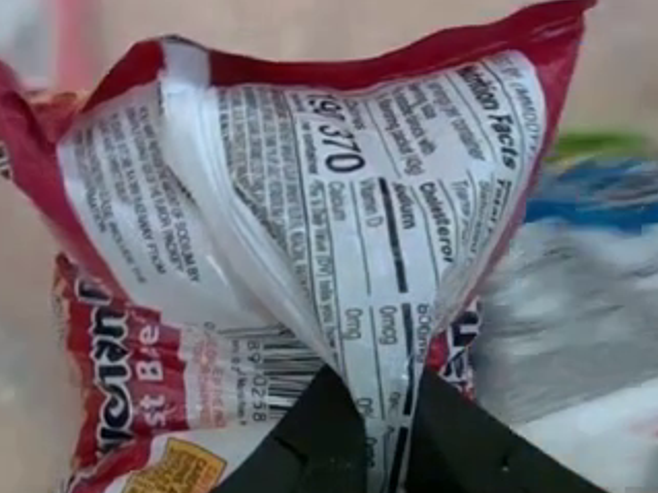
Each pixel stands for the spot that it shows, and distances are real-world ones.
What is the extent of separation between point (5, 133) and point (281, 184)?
0.159 ft

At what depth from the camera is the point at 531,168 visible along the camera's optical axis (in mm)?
106

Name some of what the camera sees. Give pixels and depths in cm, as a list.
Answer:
- red snack packet (293,246): 9.7 cm

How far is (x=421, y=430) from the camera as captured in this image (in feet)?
0.257

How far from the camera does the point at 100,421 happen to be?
12.1 cm

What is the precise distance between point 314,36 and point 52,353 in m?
0.155

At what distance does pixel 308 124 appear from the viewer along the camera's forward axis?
0.107 metres

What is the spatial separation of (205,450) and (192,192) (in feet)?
0.142

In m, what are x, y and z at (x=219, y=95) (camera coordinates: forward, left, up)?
(0.110, 0.018, 0.025)

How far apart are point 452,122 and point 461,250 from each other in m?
0.022

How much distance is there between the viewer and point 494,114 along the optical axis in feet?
0.354

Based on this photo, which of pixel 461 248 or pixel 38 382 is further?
pixel 38 382

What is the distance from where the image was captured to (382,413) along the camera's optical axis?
3.47 inches

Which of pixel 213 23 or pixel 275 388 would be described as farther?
pixel 213 23

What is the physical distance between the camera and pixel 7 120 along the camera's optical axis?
0.363 ft

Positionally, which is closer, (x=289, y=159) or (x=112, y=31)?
(x=289, y=159)

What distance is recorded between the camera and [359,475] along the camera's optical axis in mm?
67

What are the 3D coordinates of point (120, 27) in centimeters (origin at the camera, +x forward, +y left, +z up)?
(25.3, 7.8, 8.2)
